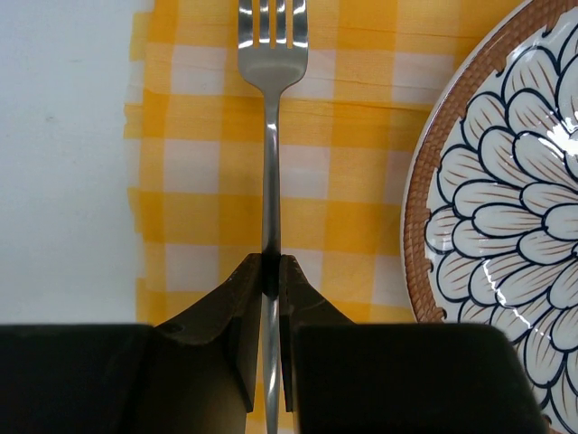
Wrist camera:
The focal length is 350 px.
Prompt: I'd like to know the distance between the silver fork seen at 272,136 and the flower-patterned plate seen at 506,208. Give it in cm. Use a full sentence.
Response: In the real scene, the silver fork seen at 272,136 and the flower-patterned plate seen at 506,208 are separated by 10.9 cm, point to point.

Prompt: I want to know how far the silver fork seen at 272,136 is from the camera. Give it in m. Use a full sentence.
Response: The range from the camera to the silver fork seen at 272,136 is 0.142 m.

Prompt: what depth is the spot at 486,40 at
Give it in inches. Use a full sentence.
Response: From the viewpoint of this photo, the spot at 486,40 is 4.9 in away.

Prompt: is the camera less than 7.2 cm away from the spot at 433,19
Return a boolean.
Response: False

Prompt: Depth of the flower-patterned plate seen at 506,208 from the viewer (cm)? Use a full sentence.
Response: Along the camera's viewing axis, the flower-patterned plate seen at 506,208 is 15.7 cm out.

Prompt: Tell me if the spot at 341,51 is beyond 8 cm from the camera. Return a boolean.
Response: True

